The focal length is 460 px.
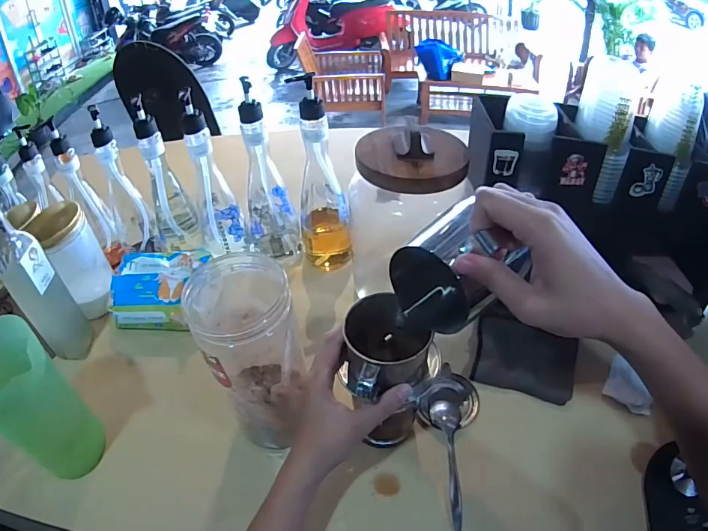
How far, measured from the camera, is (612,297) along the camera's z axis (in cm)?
23.9

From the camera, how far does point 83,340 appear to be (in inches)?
22.50

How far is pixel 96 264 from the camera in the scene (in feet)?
1.899

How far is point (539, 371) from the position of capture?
0.515 m

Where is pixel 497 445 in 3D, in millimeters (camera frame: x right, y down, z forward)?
(159, 192, 458)

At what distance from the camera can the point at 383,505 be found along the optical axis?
0.417 metres

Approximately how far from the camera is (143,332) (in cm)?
57.5

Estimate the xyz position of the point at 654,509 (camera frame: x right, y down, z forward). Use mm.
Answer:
(345, 257, 380)

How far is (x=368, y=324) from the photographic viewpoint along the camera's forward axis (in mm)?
405

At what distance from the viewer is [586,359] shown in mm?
526

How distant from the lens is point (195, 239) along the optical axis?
0.641 meters

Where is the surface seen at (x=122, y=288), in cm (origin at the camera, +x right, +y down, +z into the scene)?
(-30.8, 2.4, 56.1)
